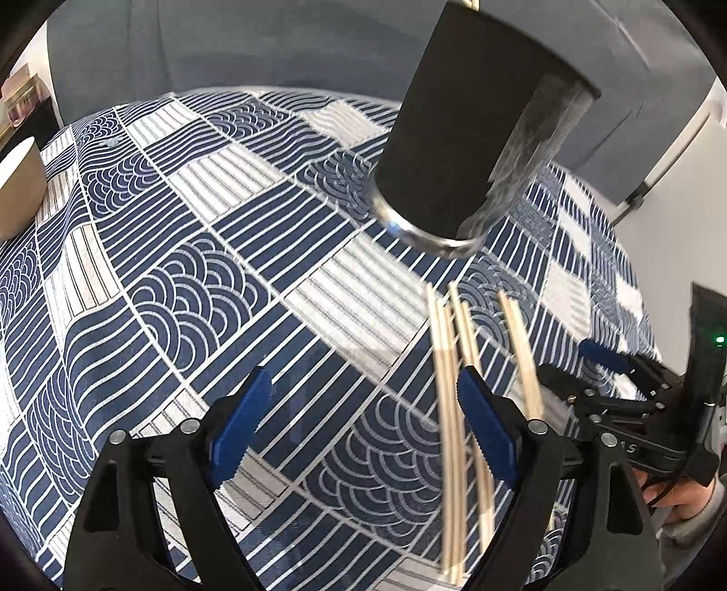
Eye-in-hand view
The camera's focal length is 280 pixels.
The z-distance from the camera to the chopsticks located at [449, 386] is 15.5 cm.
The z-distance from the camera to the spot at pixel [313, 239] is 18.1 cm.
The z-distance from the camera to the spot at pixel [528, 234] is 25.6 cm.
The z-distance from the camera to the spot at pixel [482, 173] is 13.6 cm.
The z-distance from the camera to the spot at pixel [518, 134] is 10.9 cm.
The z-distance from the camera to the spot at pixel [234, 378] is 13.0 cm.
